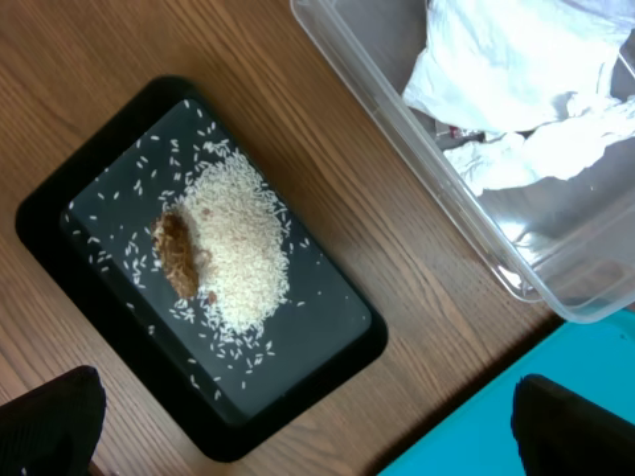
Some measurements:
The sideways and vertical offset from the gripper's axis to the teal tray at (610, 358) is 25.0 centimeters to the right and 17.3 centimeters down.
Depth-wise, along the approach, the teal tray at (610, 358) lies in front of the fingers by 20.5 centimeters.
